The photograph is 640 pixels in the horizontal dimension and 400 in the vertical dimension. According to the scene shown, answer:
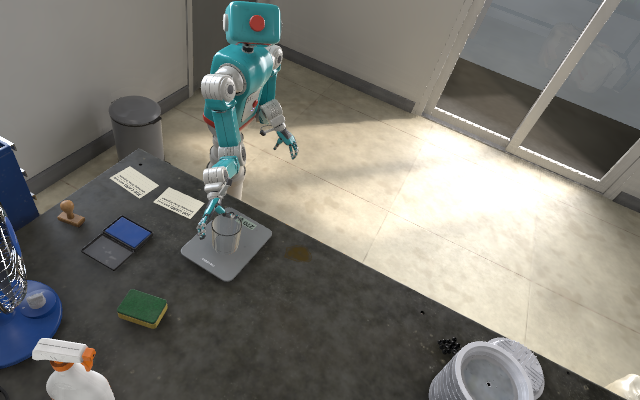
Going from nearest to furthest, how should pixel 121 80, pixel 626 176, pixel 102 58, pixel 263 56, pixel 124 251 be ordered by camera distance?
pixel 124 251 → pixel 263 56 → pixel 102 58 → pixel 121 80 → pixel 626 176

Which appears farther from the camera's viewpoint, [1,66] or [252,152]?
[252,152]

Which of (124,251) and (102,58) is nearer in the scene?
(124,251)

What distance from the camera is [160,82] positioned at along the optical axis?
2.570m

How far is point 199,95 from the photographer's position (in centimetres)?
294.7

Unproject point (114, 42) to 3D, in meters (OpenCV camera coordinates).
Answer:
(-1.057, -0.810, 2.103)

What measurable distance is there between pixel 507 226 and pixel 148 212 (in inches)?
88.73

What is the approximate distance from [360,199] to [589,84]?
130.67 inches

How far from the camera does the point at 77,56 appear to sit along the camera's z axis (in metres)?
1.942

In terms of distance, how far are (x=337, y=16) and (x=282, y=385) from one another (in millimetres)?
2919

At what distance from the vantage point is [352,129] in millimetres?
3049

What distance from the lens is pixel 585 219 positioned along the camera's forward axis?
2.874 metres

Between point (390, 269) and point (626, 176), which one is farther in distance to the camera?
point (626, 176)

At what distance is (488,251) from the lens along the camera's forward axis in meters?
2.456

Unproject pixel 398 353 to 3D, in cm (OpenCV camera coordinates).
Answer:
(20.2, 39.4, 105.0)

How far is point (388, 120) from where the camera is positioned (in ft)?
10.623

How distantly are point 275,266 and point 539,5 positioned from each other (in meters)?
4.263

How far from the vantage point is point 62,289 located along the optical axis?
3.232 ft

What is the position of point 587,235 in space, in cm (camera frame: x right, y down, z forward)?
(180.2, 23.9, 275.5)

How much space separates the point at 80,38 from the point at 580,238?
10.273ft

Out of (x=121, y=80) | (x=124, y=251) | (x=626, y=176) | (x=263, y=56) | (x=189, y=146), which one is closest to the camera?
(x=124, y=251)

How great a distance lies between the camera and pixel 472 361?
902mm

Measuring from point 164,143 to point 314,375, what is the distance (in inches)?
77.81
